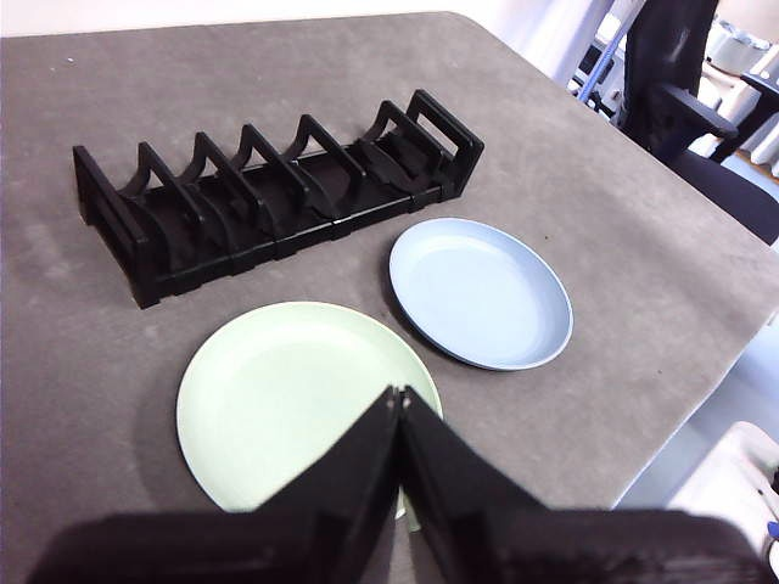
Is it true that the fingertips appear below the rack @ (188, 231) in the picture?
Yes.
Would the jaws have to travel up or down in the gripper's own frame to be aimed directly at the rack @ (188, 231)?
Move down.
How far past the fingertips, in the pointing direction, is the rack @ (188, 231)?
The rack @ (188, 231) is 36.2 cm ahead.
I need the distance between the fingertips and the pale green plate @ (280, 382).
About 33.1 cm.
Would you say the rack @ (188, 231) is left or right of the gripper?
Confirmed: left.
